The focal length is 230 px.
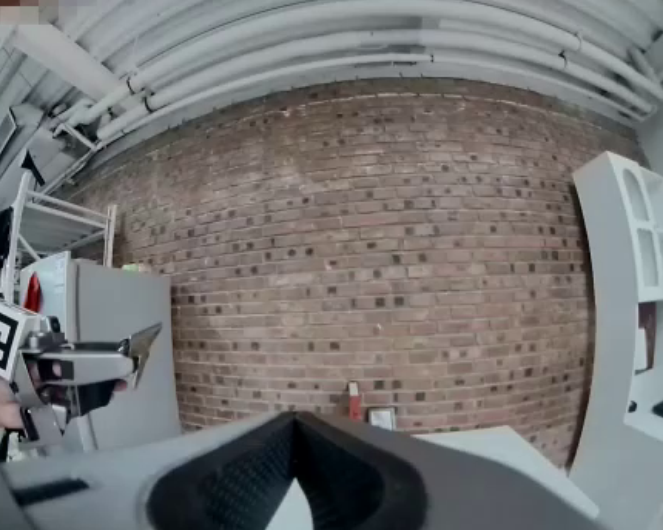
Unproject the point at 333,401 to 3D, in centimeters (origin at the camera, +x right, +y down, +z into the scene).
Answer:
(2.0, 58.0, 89.3)

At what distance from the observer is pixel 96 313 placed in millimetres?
555

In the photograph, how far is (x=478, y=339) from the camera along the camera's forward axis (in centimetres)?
88.7

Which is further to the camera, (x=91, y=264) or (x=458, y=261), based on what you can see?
(x=458, y=261)

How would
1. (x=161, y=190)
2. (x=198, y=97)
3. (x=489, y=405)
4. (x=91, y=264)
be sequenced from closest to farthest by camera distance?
1. (x=91, y=264)
2. (x=489, y=405)
3. (x=198, y=97)
4. (x=161, y=190)

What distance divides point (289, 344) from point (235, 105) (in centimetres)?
135.3

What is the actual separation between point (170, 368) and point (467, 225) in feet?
4.936

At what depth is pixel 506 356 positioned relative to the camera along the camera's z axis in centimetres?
86.2

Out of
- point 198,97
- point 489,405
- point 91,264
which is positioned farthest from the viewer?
point 198,97

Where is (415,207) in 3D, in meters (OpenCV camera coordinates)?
(0.363, -0.253, 0.999)

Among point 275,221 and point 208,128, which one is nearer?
point 275,221

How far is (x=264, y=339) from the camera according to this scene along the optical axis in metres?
0.959

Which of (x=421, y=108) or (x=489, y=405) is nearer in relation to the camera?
(x=489, y=405)

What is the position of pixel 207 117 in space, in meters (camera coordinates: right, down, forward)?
(-0.704, -0.905, 1.189)

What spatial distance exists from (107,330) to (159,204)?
0.809 metres

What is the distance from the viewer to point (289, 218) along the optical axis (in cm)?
103.5

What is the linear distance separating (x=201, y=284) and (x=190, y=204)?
44.0cm

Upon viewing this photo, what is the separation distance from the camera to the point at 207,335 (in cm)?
98.0

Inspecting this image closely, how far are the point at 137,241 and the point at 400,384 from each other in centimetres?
156.8

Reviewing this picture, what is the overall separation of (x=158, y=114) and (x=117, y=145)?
0.591 metres

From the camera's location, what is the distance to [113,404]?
53.2 centimetres

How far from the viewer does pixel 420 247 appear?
97.0 cm

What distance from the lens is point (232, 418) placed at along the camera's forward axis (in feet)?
2.968
